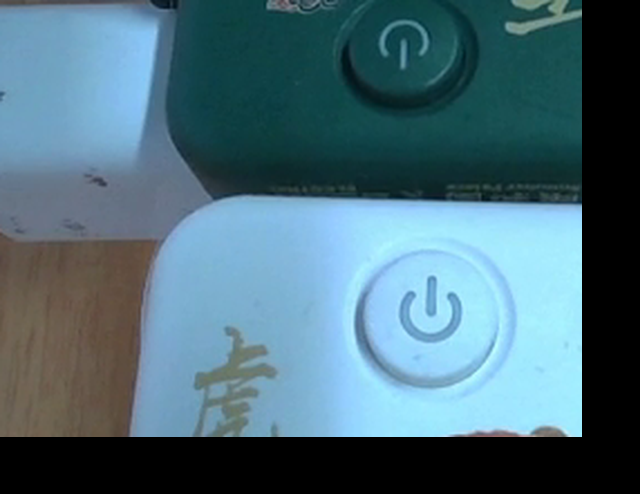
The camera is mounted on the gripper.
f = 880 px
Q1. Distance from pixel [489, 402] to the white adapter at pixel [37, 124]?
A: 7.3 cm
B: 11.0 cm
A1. A

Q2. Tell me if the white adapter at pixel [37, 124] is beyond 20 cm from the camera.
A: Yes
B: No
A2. B

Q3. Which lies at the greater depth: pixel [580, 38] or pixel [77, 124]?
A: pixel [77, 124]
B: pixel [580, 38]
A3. A

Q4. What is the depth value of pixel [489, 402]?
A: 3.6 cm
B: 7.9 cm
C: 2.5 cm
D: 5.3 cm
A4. B

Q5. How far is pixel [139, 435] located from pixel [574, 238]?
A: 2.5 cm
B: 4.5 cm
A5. B

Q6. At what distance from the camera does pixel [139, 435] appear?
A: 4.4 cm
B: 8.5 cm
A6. B

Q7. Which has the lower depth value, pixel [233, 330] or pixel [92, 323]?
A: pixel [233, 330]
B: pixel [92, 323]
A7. A

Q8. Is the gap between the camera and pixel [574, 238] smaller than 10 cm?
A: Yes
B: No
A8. A

